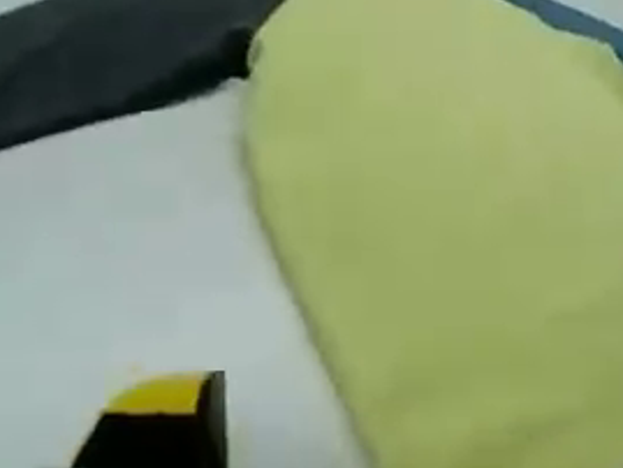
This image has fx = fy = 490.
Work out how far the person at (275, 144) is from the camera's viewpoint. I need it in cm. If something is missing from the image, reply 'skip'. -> skip
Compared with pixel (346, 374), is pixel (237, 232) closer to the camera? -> Nope.
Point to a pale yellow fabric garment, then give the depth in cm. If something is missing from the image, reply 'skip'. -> (473, 207), 22.9 cm
